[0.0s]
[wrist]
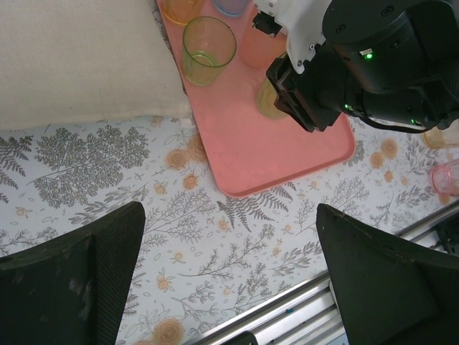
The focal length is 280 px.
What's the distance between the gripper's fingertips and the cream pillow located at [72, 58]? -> 24.2 cm.
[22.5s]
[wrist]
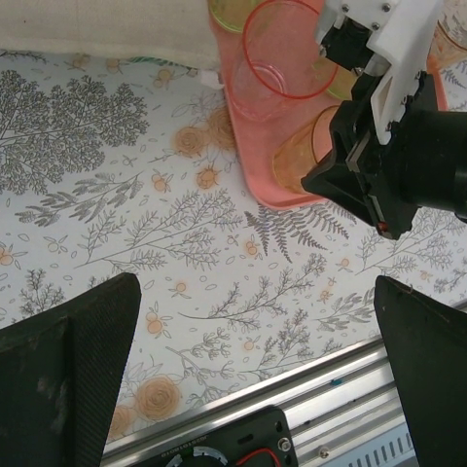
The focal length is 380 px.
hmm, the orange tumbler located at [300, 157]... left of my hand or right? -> Right.
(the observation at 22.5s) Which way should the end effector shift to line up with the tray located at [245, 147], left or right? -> Left.
